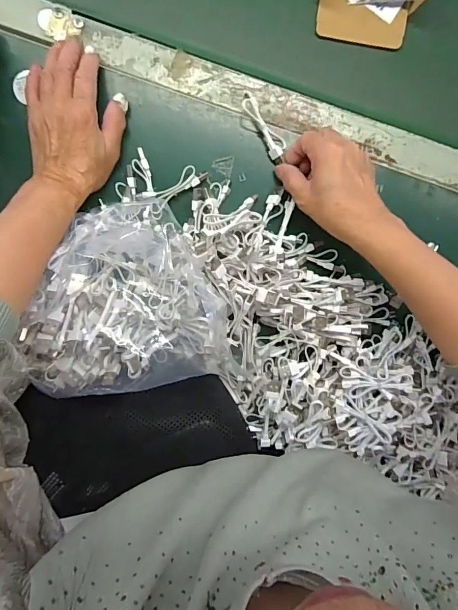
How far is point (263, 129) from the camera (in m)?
0.39
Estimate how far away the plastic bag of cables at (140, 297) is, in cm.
36.9
